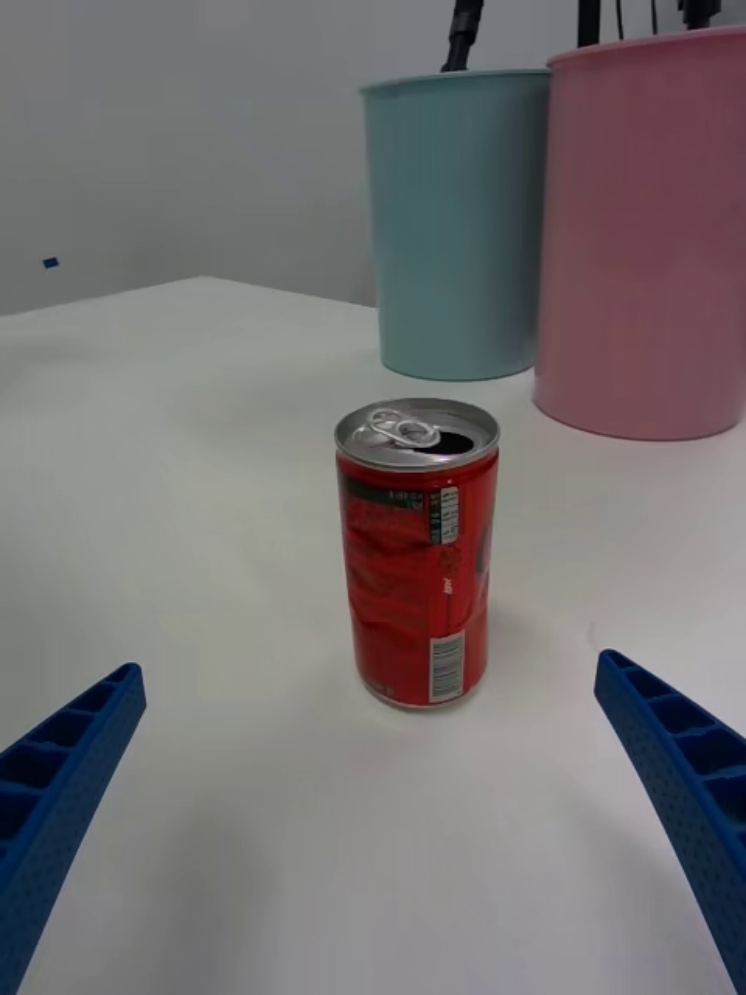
Question: Could a parallel gripper set to 11 cm close around the small red aluminum can at x=418, y=557? Reply YES or NO.
Answer: YES

Question: From this vantage point, how far off is the pink bin at x=645, y=233?
Answer: 34.6 cm

Question: Let me know the depth of the small red aluminum can at x=418, y=557.
Answer: 18.6 cm

Question: I'd like the distance from the camera to the light blue bin at x=454, y=224.
Answer: 46.1 cm

Question: From end to end, how long is the small red aluminum can at x=418, y=557?
Answer: 11.0 cm

